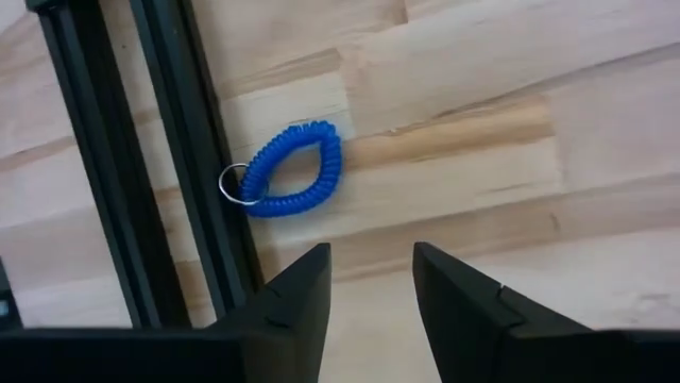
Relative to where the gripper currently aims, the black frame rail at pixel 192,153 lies 3.3in to the left and 0.7in up.
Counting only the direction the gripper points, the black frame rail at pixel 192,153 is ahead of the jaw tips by 2.6in.
